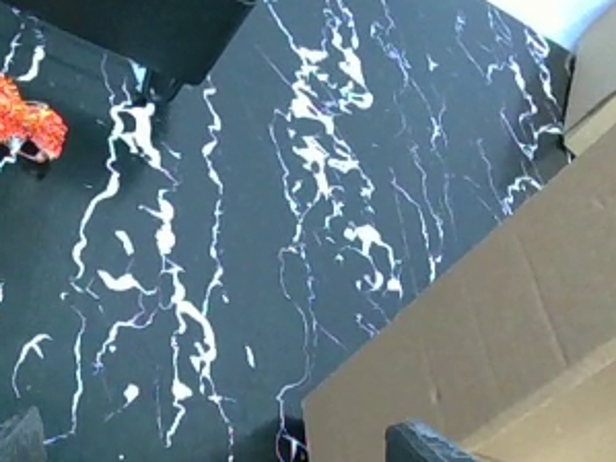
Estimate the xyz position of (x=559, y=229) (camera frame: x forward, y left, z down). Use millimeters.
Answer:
(235, -70, 0)

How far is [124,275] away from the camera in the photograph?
31.4 centimetres

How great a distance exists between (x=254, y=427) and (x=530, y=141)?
359mm

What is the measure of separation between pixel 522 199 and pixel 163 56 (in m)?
0.272

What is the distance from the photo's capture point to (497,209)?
1.672ft

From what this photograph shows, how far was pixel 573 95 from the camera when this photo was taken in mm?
659

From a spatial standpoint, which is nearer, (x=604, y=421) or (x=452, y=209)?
(x=604, y=421)

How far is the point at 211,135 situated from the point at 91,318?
132 mm

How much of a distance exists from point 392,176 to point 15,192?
8.86 inches

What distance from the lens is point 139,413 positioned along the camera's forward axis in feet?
0.921

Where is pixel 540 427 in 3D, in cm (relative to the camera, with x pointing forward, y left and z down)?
(35.3, -10.1, 8.6)

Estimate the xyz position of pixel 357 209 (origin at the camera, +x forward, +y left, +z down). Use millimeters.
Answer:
(427, -25, -10)

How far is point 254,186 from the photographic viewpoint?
0.391m

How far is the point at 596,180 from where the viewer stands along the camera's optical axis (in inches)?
9.12

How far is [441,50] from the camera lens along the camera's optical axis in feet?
1.937

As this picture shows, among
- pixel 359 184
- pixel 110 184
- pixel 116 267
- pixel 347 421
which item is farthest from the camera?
pixel 359 184

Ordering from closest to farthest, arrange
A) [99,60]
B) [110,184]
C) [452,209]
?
[110,184], [99,60], [452,209]

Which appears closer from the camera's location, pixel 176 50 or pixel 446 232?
pixel 176 50

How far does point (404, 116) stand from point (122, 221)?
233 mm

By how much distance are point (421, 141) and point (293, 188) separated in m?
0.127

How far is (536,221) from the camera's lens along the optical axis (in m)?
0.244

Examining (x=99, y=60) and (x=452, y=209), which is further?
(x=452, y=209)

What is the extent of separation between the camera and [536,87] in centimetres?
64.9
